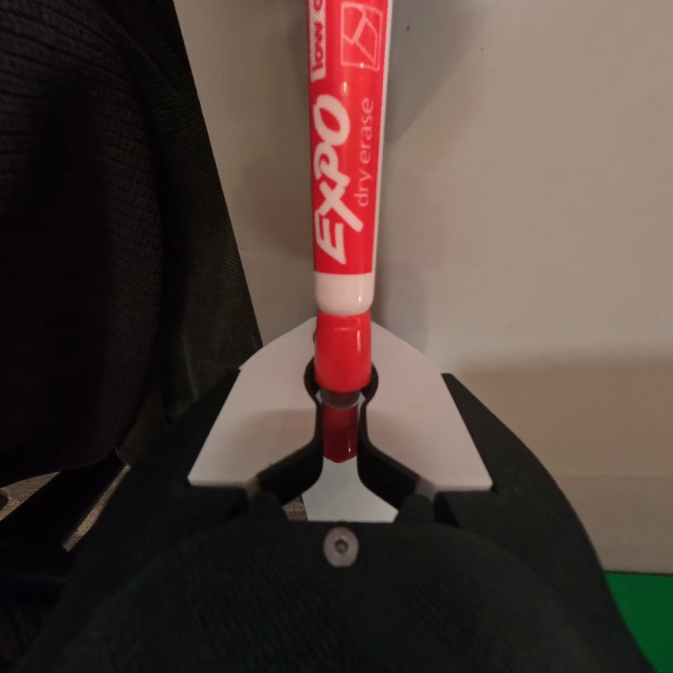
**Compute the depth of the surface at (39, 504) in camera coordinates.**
~25.1 centimetres.

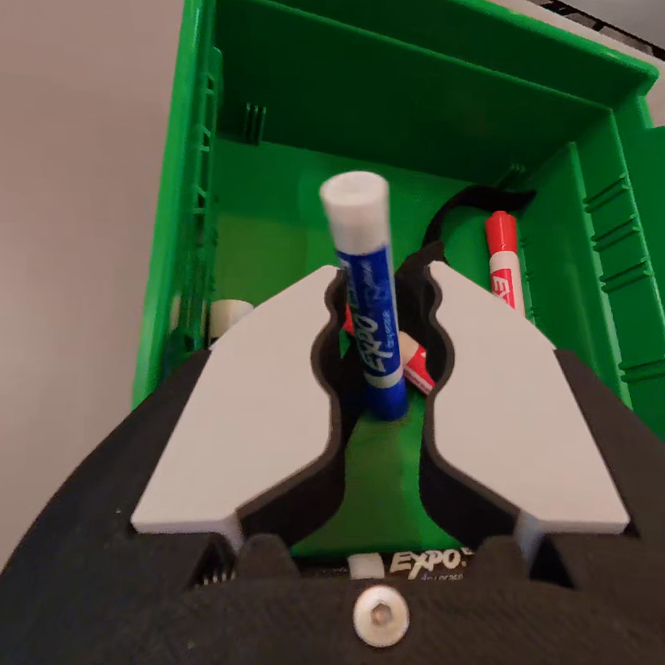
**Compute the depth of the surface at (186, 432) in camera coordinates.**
~8.1 centimetres.

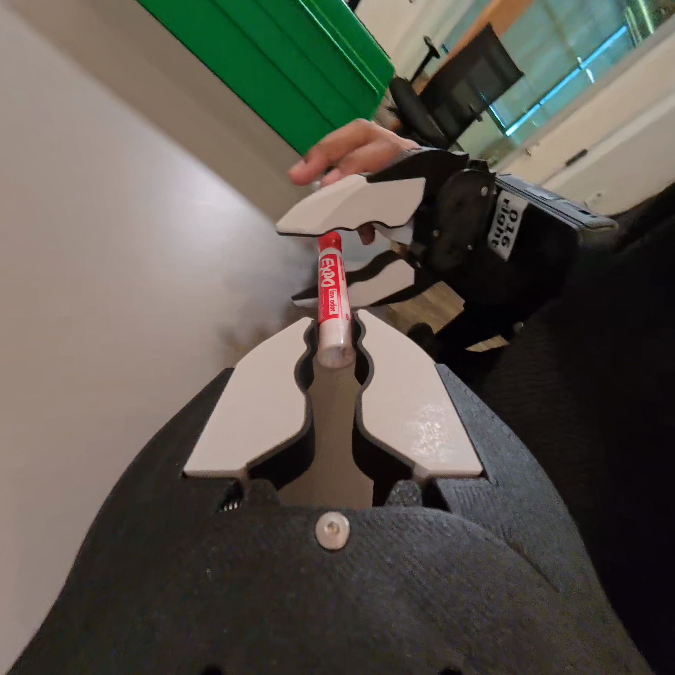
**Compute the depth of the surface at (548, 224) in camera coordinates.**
~15.5 centimetres.

